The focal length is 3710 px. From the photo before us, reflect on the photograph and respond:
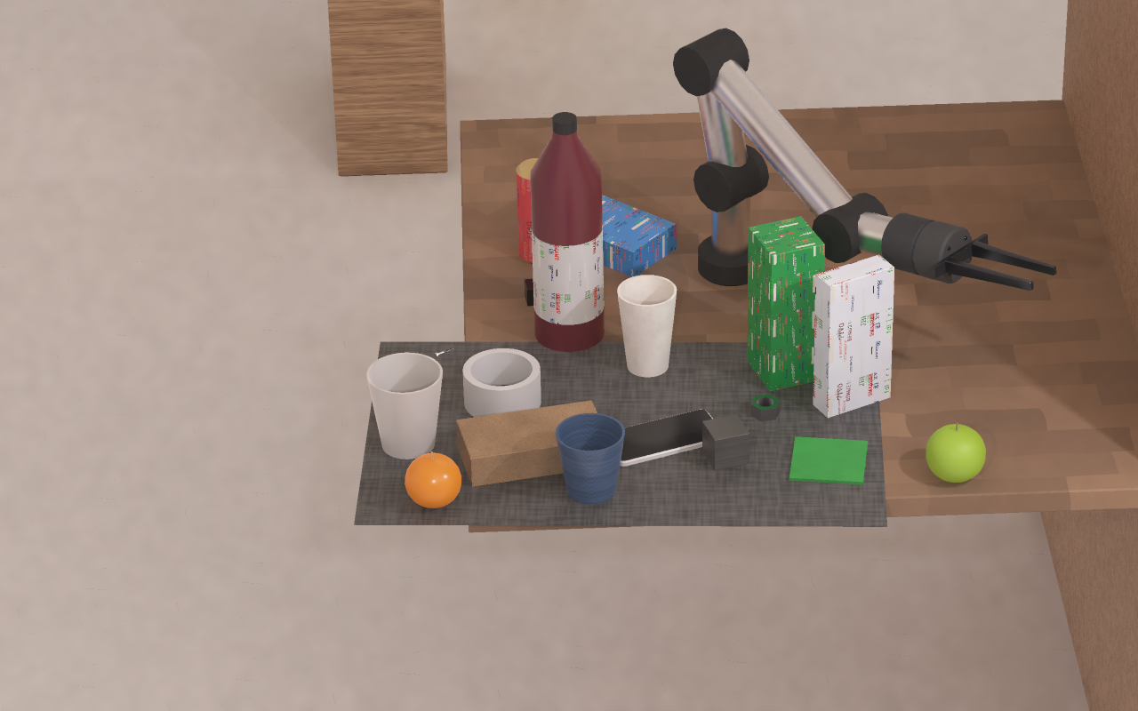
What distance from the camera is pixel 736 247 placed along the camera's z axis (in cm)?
476.9

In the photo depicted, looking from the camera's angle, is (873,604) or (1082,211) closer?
(1082,211)

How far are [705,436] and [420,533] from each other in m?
1.169

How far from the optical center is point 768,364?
14.952 ft

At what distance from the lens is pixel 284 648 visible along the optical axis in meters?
5.303

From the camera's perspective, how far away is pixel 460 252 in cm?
621.2

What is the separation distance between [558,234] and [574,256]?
37 millimetres

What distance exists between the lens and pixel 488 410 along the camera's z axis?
4519 millimetres

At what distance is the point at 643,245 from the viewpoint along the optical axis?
4.798m

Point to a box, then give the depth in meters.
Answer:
(782, 300), 4.507 meters

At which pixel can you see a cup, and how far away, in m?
(590,456), 4.327 m

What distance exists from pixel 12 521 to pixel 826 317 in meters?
1.636

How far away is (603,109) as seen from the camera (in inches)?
260.49

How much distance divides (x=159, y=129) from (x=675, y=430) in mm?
2319

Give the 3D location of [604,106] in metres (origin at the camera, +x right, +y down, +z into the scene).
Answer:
(0.063, -0.445, 6.627)

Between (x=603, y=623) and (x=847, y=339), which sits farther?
(x=603, y=623)

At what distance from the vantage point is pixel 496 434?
174.55 inches

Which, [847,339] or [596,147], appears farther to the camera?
[596,147]

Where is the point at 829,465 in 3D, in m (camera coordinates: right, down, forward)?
(0.311, 0.131, 4.430)
